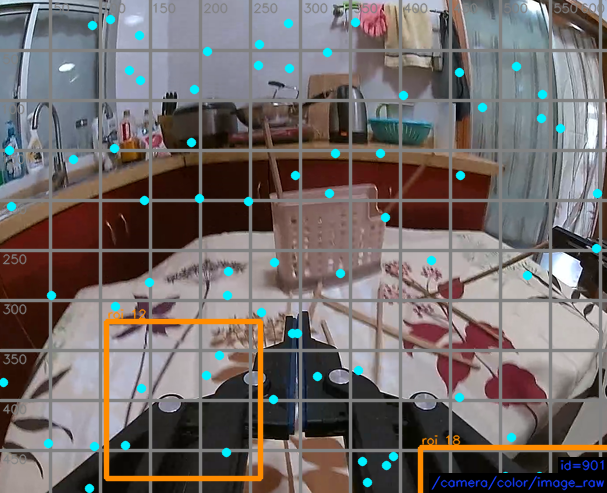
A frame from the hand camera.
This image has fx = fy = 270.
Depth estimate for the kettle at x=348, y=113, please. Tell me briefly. About 879 mm from the camera.
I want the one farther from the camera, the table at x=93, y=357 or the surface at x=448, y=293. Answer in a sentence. The surface at x=448, y=293 is the more distant one.
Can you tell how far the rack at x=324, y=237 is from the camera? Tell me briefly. Maybe 403 mm.
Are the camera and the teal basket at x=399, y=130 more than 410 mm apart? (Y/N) Y
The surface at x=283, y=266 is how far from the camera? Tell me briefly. Approximately 415 mm.
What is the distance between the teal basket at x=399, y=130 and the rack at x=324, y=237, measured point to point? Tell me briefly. Around 810 mm, point to point.
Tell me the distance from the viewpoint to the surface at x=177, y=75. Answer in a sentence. It's roughly 1365 mm from the lens.
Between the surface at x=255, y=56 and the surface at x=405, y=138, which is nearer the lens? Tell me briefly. The surface at x=405, y=138, it seems.
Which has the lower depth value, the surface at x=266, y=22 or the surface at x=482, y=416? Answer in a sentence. The surface at x=482, y=416 sits closer.
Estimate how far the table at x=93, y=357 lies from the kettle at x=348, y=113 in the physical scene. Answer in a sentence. It's about 984 mm.
